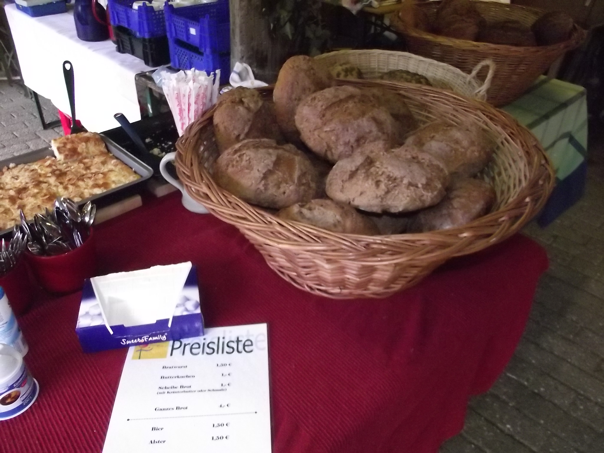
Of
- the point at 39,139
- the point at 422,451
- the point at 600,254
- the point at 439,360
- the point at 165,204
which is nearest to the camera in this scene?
the point at 439,360

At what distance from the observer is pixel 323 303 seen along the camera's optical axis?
27.8 inches

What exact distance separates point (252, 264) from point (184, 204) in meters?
0.24

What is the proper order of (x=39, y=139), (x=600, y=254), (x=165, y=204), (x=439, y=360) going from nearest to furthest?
(x=439, y=360), (x=165, y=204), (x=600, y=254), (x=39, y=139)

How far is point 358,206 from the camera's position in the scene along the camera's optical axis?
619 mm

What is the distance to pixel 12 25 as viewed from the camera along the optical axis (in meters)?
2.46

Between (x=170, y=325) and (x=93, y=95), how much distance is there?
1.73 m

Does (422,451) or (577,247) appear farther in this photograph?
(577,247)

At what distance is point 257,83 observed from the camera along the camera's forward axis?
1131 mm

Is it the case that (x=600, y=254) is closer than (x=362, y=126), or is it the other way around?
(x=362, y=126)

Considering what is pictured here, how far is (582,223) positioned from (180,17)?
6.45ft

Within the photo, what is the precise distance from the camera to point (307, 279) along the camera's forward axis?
0.68 metres

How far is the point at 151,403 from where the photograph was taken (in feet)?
1.86

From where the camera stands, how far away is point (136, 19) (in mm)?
1644

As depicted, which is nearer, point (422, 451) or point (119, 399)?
point (119, 399)

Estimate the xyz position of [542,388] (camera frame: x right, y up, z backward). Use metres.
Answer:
(0.73, -0.49, -1.36)

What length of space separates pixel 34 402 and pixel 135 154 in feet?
2.10

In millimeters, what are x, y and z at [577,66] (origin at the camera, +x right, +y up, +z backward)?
(1666, 964, -2691)

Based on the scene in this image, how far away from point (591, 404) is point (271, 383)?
120 centimetres

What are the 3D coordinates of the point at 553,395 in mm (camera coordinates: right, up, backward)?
(758, -509, -1343)

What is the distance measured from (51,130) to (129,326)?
272 cm

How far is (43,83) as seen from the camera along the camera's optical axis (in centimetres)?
236

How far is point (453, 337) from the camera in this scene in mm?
681
